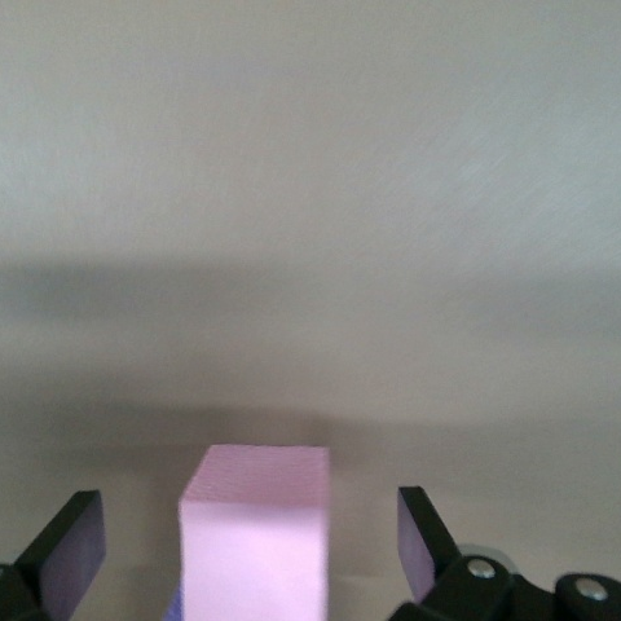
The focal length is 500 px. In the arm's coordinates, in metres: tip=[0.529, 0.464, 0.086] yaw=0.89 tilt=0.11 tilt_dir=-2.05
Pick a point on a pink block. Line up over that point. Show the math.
Pink block: at (254, 523)
Going straight down, the gripper lands at: (281, 407)
Offset right in the image ≈ -0.003 m
Offset up in the image ≈ -0.019 m
Image right, in the arm's axes = (cos(yaw), sin(yaw)) = (cos(0.89), sin(0.89)) = (0.629, 0.777)
Image up, in the arm's axes = (-sin(yaw), cos(yaw)) = (-0.777, 0.629)
Move = offset right · image right + offset up · image up = -0.003 · (0.629, 0.777) + (-0.019) · (-0.777, 0.629) = (0.013, -0.014) m
Goal = tip + move = (0.529, 0.464) + (0.013, -0.014) = (0.542, 0.450) m
Distance to move = √(0.013² + (-0.014)²) = 0.019 m
Lined up to begin with (within 0.02 m)? 0.019 < 0.02, so yes
